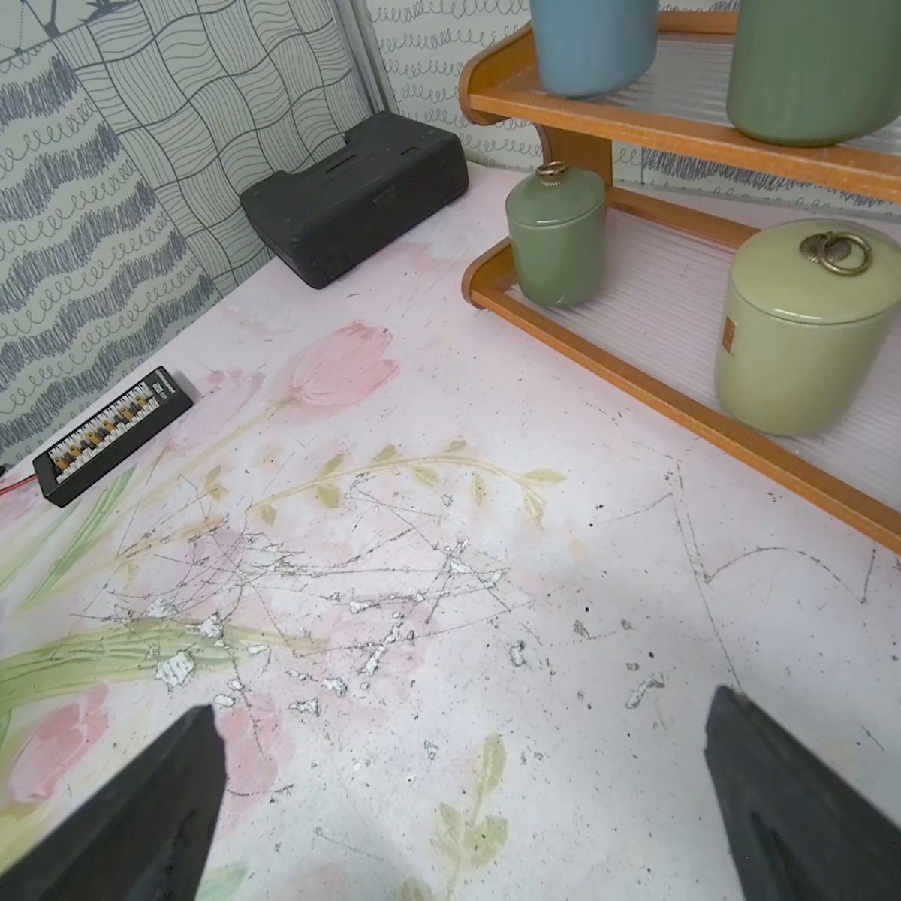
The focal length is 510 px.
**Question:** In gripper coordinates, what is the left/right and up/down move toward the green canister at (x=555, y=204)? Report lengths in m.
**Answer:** To center the green canister at (x=555, y=204) on the tool axis, the gripper moves 0.065 metres to the right and 0.067 metres up.

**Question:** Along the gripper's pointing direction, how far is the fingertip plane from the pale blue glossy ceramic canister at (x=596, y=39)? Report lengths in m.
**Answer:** 0.295 metres or so.

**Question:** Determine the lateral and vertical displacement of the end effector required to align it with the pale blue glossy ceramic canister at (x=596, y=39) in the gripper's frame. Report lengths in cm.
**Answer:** You'd move 7.5 centimetres to the right and 15.1 centimetres up.

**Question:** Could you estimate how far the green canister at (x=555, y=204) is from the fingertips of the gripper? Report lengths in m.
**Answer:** 0.349 metres in a straight line.

